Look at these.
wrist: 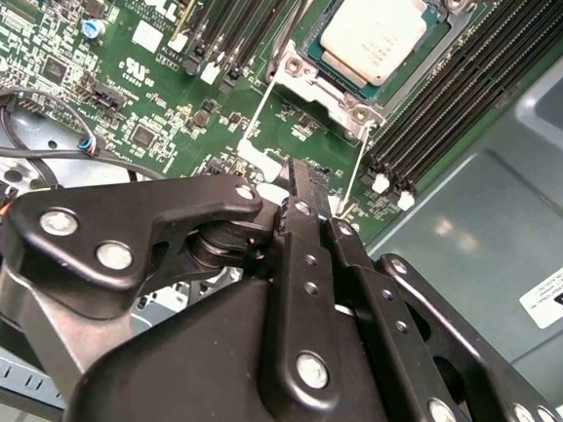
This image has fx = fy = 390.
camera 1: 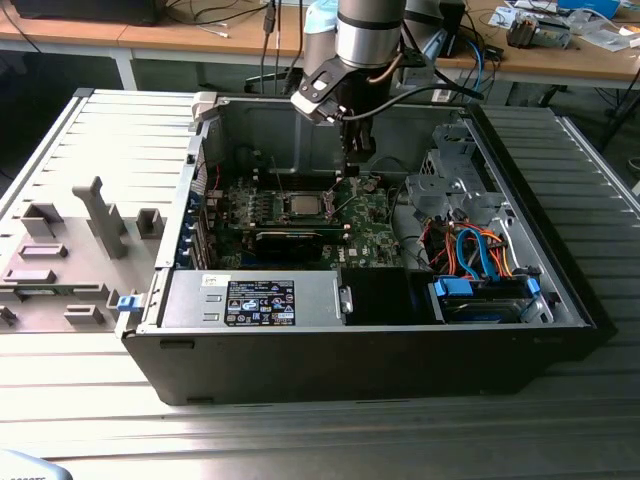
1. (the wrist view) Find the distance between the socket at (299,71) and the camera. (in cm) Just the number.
20.4
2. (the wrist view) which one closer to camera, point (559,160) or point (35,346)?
point (35,346)
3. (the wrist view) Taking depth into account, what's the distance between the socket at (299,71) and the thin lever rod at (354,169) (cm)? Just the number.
6.8
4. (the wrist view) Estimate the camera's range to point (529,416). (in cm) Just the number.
8.2
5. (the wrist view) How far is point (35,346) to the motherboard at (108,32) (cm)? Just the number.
18.2
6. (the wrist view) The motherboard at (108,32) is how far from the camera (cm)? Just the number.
19.8
